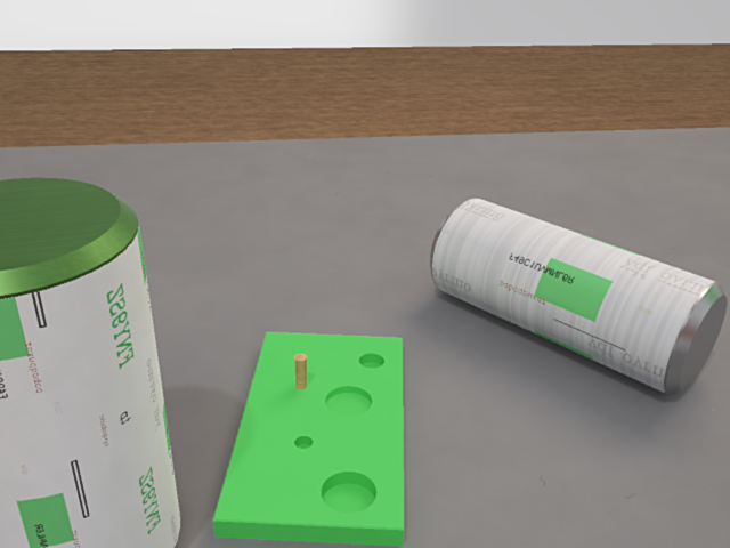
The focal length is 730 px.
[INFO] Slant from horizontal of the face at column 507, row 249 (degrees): 45
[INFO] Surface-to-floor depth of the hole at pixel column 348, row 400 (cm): 0.4
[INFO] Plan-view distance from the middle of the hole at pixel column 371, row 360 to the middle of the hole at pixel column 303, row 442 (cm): 6.0
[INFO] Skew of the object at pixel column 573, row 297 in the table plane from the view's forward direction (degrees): 48
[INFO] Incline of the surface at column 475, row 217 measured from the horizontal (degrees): 23
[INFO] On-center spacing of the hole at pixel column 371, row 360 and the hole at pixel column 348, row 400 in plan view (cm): 3.0
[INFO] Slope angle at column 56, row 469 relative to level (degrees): 90
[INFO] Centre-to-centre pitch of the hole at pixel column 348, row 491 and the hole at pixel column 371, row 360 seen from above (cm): 8.0
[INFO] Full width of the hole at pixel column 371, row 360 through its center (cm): 1.2
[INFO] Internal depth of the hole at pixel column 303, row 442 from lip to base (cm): 0.4
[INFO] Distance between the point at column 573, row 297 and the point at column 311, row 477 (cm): 14.2
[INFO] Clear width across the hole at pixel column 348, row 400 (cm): 2.0
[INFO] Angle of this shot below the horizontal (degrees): 29
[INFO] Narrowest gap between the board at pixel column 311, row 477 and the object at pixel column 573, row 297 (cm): 4.4
